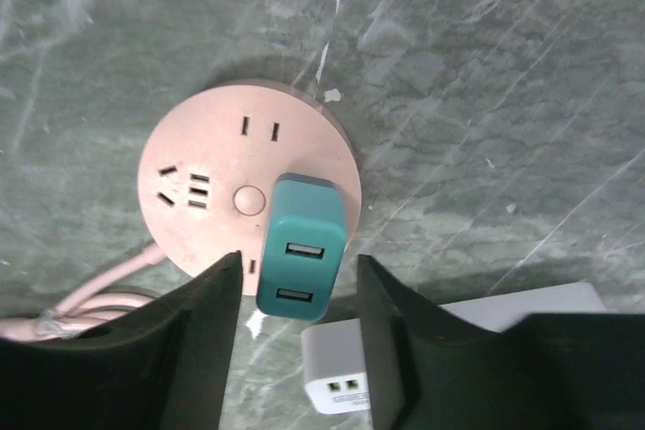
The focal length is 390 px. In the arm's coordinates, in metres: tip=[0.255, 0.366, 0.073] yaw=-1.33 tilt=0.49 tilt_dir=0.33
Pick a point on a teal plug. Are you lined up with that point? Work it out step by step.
Teal plug: at (305, 241)
Spot straight below the gripper: (301, 261)
Error right in the image ≈ 0.003 m
Error up in the image ≈ 0.018 m
Image right, in the arm's axes = (cos(yaw), sin(yaw)) = (cos(-1.33), sin(-1.33)) = (0.238, -0.971)
Image up, in the arm's axes = (-sin(yaw), cos(yaw)) = (0.971, 0.238)
Move = error right × image right + error up × image up = 0.003 × (0.238, -0.971) + 0.018 × (0.971, 0.238) = (0.018, 0.001) m
Goal = tip + move = (0.255, 0.366) + (0.018, 0.001) = (0.273, 0.367) m
Length of the move = √(0.018² + 0.001²) = 0.018 m
Lined up (within 0.02 m)? 0.018 < 0.02, so yes
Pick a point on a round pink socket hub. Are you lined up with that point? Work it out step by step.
Round pink socket hub: at (249, 132)
Spot straight below the gripper: (301, 261)
Error right in the image ≈ -0.023 m
Error up in the image ≈ 0.044 m
Image right, in the arm's axes = (cos(yaw), sin(yaw)) = (cos(-1.33), sin(-1.33)) = (0.238, -0.971)
Image up, in the arm's axes = (-sin(yaw), cos(yaw)) = (0.971, 0.238)
Move = error right × image right + error up × image up = -0.023 × (0.238, -0.971) + 0.044 × (0.971, 0.238) = (0.037, 0.033) m
Goal = tip + move = (0.255, 0.366) + (0.037, 0.033) = (0.292, 0.399) m
Length of the move = √(0.037² + 0.033²) = 0.050 m
Lined up (within 0.02 m)? 0.050 ≥ 0.02, so no
